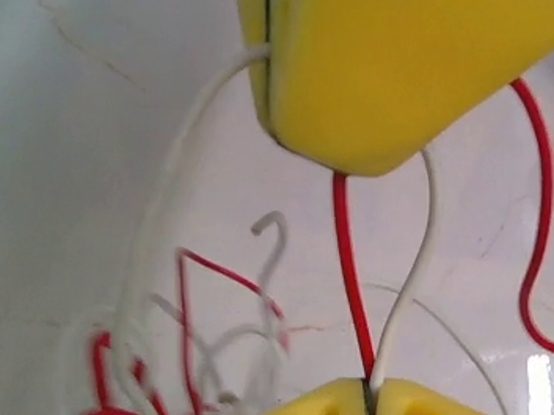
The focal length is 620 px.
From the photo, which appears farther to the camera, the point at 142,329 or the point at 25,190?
the point at 25,190

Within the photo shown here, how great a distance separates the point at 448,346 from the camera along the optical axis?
0.779ft

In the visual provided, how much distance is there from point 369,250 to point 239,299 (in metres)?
0.058

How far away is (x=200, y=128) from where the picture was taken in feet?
0.959

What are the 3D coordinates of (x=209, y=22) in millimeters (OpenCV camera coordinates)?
(-36, -101, 341)

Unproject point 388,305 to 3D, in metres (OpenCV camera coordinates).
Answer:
(0.045, 0.040, 0.247)

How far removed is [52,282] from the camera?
25.2 cm

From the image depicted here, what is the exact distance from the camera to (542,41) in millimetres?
58

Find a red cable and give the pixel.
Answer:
(350, 279)

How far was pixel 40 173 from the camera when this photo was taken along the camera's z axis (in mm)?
281

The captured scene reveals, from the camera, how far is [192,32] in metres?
0.337

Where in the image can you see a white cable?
(416, 264)

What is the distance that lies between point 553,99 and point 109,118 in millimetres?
228

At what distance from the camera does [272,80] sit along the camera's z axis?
71 millimetres

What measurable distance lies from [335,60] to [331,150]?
1.2 cm

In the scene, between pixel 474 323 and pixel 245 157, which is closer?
pixel 474 323

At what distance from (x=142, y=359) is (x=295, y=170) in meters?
0.105

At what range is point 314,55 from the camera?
63 millimetres
